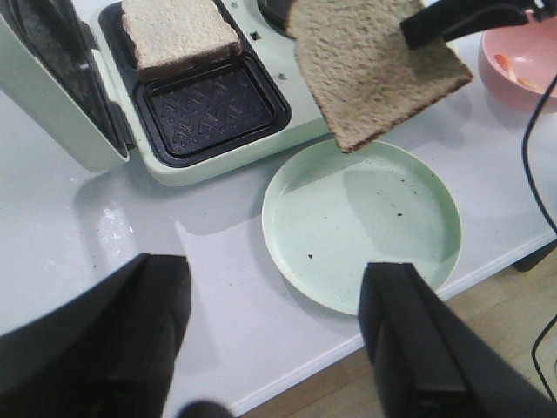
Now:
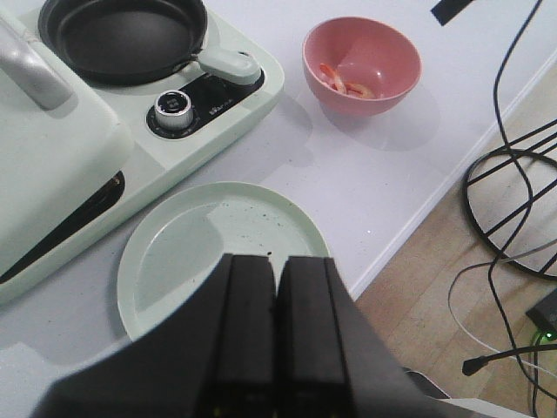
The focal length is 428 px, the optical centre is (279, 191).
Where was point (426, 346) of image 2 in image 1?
hidden
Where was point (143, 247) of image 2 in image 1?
[289, 178]
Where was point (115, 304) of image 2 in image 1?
[256, 217]
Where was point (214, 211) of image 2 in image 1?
[356, 165]
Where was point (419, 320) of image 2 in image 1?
[525, 371]
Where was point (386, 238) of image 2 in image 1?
[525, 235]
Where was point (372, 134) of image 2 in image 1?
[535, 134]
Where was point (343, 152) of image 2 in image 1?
[498, 144]
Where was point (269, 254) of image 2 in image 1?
[399, 215]
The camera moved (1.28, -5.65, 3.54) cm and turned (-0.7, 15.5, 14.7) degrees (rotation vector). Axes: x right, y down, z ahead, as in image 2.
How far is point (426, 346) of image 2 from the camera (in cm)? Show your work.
In image 1: hidden, so can't triangulate
Estimated depth ≈ 122.7 cm
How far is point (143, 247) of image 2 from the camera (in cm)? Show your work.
In image 1: (289, 178)
Lens distortion: small
Without the rotation = (289, 178) rotated by (0.7, -15.5, -14.7) degrees = (168, 185)
Shift in y = 185 - 247 = -62 px
Pixels from centre = 185 - 191 = -6 px
Depth = (focal length × move down - pixels from centre × move ahead) / shift = (428 × (-5.65) - (-6) × 3.54) / (-62) = (-2418.2 - (-21.24)) / (-62) = -2396.96 / (-62) = 38.7 cm
